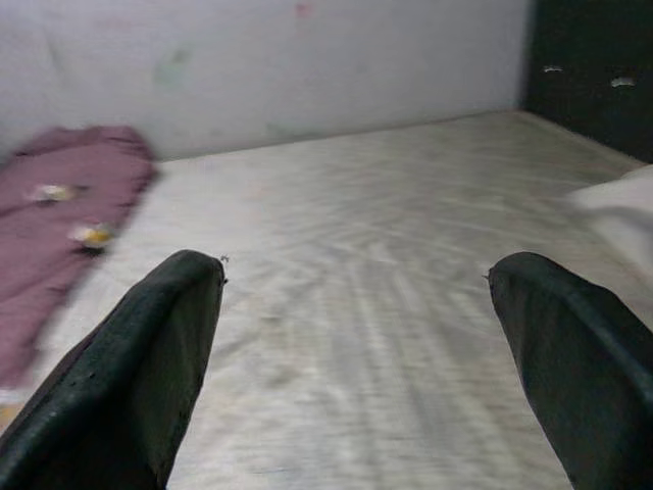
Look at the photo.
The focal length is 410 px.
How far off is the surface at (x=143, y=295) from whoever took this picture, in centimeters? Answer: The surface at (x=143, y=295) sits about 7.3 cm away.
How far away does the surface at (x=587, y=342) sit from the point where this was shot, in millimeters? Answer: Estimated at 69 mm.
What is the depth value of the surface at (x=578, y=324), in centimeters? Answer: Around 7.1 cm.
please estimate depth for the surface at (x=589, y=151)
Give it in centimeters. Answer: 103.5 cm from the camera.
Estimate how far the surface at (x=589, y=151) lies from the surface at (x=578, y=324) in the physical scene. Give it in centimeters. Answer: Just about 116.5 cm.
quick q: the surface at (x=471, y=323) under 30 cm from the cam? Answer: No
